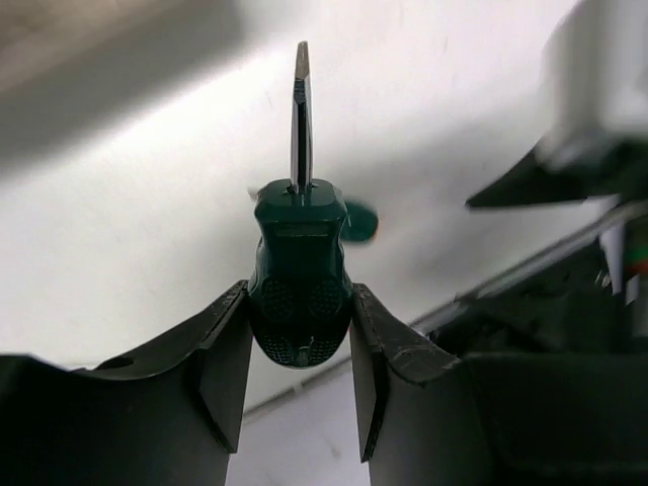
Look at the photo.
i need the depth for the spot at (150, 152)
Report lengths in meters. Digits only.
0.274
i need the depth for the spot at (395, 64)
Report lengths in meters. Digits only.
0.300
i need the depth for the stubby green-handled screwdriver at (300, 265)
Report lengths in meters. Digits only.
0.119
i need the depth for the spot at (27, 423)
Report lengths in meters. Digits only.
0.036
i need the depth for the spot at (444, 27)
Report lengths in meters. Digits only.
0.302
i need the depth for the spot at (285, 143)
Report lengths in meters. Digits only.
0.295
